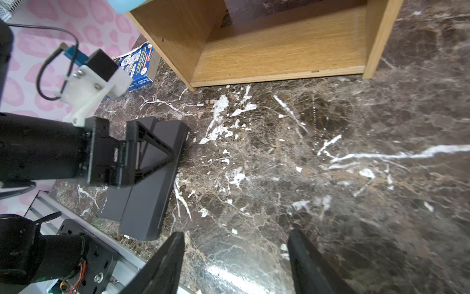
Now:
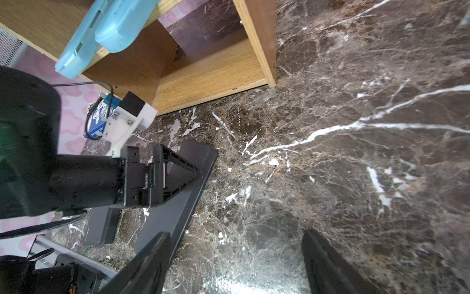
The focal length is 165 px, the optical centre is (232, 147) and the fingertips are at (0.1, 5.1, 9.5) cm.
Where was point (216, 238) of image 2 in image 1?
[277, 249]
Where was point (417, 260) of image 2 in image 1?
out of view
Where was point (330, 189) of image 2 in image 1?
[459, 226]
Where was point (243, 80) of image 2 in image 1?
[329, 63]
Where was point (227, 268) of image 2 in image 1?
[292, 290]
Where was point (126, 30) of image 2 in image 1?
out of view
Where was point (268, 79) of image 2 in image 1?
[369, 67]
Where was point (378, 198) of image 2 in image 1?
out of view
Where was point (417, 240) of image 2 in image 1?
out of view
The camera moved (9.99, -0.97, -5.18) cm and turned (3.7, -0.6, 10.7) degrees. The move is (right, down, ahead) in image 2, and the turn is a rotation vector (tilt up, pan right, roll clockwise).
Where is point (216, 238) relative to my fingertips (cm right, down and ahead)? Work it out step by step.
Match in image 1: (277, 249)
Lens distortion: small
With the camera's turn undone = (277, 249) rotated by (-3.7, 0.6, -10.7) degrees = (301, 254)
Shift in x = 301 - 216 = 85 px
Pixels from centre = 301 - 232 = 69 px
Depth = (focal length × move right - pixels from centre × move ahead) / shift = (165 × 9.99 - 69 × (-5.18)) / 85 = (1648.35 - (-357.42)) / 85 = 2005.77 / 85 = 23.6 cm
Right of the camera ≈ -2.4 cm
Down from the camera ≈ 12.1 cm
From the fingertips = (right, down, depth) - fingertips = (-2.4, 12.1, 23.6) - (0.1, 5.1, 9.5) = (-2.5, 7.0, 14.1) cm
Between the fingers? no
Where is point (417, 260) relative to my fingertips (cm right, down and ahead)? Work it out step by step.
Match in image 1: out of view, so can't triangulate
Depth ≈ 14.4 cm
Right of the camera ≈ 16.2 cm
Down from the camera ≈ 9.3 cm
From the fingertips = (right, down, depth) - fingertips = (16.2, 9.3, 14.4) - (0.1, 5.1, 9.5) = (16.1, 4.2, 4.9) cm
Between the fingers? no
